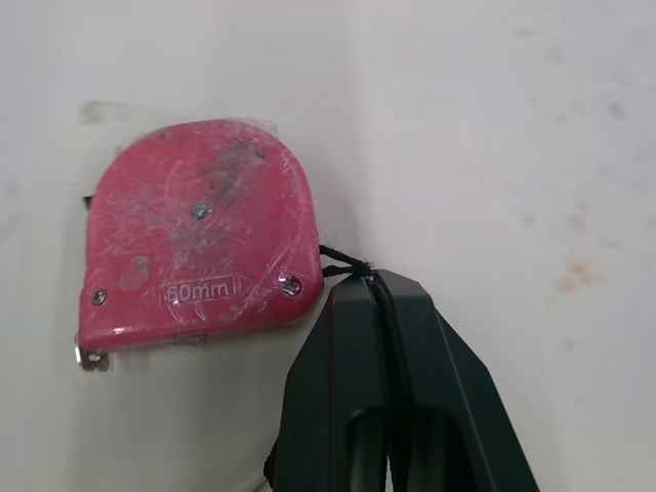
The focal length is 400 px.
- the spot at (165,254) z-depth: 8.8 centimetres
- the tape measure near (196,231) observed depth: 9.0 centimetres
- viewer distance to the spot at (144,112): 12.2 centimetres
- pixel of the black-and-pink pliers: not found
